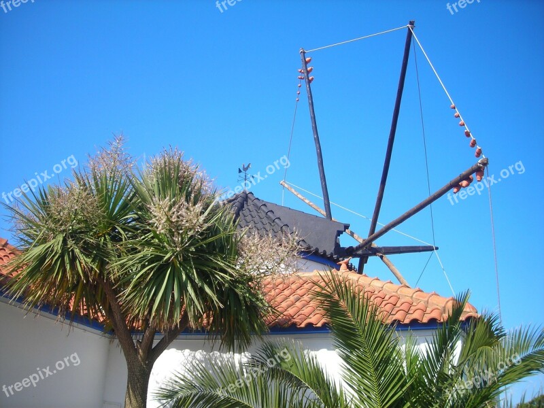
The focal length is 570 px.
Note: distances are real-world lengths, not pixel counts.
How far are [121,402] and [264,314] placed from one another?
12.3ft

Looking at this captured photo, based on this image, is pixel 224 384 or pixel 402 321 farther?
pixel 402 321

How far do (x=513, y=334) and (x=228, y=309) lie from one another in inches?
146

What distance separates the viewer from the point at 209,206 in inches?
327

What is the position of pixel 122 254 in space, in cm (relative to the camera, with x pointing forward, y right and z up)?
(768, -203, -69)

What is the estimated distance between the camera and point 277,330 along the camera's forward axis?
9.40 m

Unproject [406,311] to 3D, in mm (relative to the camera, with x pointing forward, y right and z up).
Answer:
(9133, 2178, -1739)

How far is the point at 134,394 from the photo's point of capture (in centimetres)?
770

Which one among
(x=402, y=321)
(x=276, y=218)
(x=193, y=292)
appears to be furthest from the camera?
(x=276, y=218)

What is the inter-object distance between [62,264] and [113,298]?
0.89 m

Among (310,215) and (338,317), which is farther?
(310,215)

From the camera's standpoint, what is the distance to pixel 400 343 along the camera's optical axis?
26.9ft

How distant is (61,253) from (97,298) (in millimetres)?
953

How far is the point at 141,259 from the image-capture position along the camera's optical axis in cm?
735

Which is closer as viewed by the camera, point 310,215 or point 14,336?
point 14,336

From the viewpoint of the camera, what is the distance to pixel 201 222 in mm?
7383

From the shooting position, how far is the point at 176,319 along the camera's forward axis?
7.10 meters

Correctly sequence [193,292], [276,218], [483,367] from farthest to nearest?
[276,218] → [193,292] → [483,367]

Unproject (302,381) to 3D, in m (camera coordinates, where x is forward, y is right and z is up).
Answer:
(7.10, 0.39, -2.23)

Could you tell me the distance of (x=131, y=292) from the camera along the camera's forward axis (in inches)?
293

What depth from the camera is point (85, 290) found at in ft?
26.1

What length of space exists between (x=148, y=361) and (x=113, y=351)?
10.2 ft

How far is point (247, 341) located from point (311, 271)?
19.8 ft
